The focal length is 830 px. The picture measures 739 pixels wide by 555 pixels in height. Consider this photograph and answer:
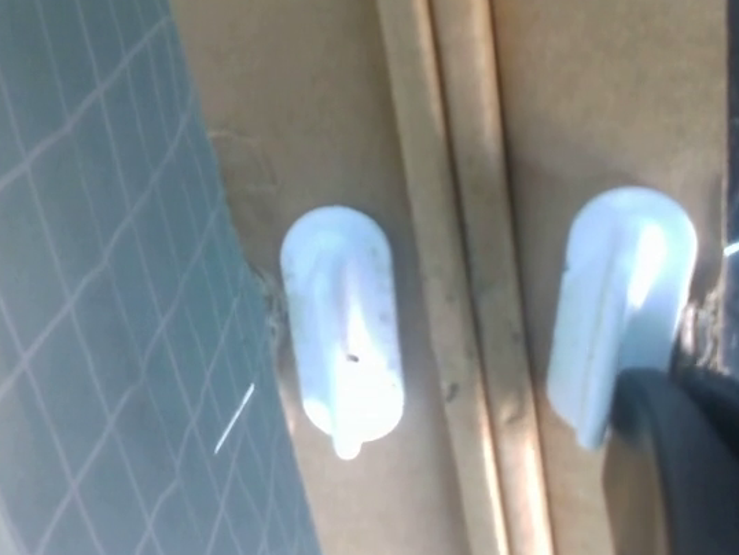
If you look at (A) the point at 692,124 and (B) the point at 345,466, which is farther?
(B) the point at 345,466

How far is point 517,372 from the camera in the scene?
12.8 cm

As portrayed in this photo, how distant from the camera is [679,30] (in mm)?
102

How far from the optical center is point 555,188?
0.373 feet

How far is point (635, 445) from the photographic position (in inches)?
4.10

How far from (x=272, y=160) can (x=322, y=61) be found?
0.054 ft

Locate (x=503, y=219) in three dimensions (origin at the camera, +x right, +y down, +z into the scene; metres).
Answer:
(0.019, -0.008, 0.117)

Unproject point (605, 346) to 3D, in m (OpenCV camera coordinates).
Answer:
(0.031, 0.009, 0.111)

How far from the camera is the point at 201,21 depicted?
0.113 meters

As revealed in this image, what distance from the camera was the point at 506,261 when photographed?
120 millimetres

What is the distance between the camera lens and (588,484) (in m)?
0.136

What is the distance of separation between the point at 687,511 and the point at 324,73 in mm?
71

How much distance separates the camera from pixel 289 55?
11.4 cm

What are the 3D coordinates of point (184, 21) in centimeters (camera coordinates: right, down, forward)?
(-2.5, -3.5, 11.4)

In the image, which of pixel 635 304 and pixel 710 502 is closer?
pixel 710 502

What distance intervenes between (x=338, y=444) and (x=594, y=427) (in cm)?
3.9

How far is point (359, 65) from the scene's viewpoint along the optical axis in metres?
0.112

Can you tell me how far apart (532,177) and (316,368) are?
0.145 feet

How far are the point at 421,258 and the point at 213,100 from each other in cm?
3.8

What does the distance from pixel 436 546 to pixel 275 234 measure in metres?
0.066
